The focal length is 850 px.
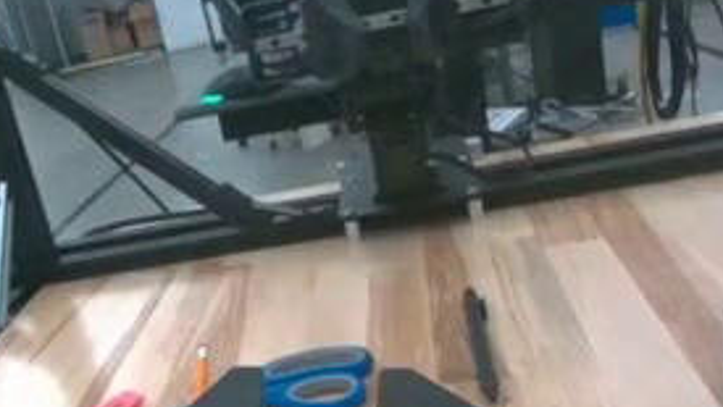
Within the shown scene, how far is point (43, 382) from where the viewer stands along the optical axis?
589 mm

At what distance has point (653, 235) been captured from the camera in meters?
0.647

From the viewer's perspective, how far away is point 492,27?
1.962ft

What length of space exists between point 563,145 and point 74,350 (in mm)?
492

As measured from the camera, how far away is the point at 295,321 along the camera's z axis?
0.615m

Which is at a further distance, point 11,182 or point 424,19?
point 11,182

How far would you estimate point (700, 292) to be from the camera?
0.550m

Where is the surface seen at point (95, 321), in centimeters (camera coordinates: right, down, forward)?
(-22.0, 9.8, 68.5)

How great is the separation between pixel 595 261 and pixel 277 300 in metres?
0.231

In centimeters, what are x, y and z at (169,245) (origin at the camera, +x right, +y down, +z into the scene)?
(-18.0, 3.9, 78.4)

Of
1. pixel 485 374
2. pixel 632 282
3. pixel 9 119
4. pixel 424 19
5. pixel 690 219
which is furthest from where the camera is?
pixel 9 119

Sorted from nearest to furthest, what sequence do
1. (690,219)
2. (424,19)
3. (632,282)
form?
(424,19) < (632,282) < (690,219)

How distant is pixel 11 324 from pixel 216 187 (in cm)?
22.2

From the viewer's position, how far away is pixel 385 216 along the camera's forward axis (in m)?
0.759

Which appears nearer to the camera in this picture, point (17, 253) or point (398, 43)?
point (398, 43)

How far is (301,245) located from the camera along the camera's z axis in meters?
0.770

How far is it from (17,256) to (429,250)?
38.6cm

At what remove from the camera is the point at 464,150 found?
803 mm

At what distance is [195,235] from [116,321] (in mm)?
140

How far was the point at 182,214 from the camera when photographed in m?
0.822

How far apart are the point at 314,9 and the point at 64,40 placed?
13.173 ft

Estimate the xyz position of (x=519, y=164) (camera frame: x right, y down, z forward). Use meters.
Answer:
(0.138, -0.034, 0.802)
